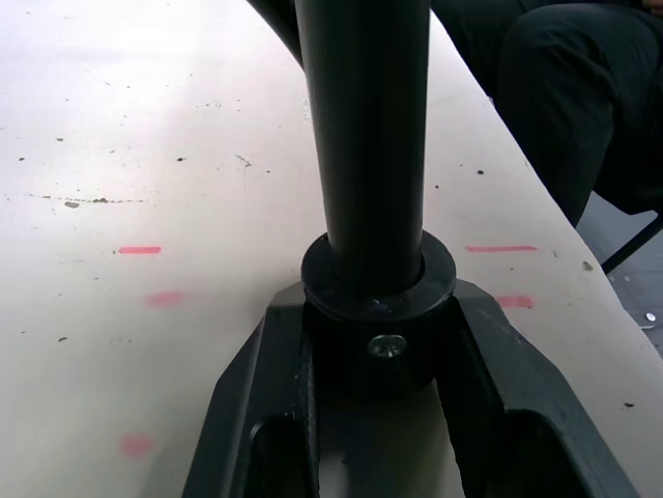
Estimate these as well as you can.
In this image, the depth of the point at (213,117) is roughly 15.3 cm.
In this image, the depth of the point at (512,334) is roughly 6.7 cm.
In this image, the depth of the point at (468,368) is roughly 6.5 cm.
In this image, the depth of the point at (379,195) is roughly 6.1 cm.
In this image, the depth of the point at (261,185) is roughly 13.0 cm.
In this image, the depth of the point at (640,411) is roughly 8.7 cm.
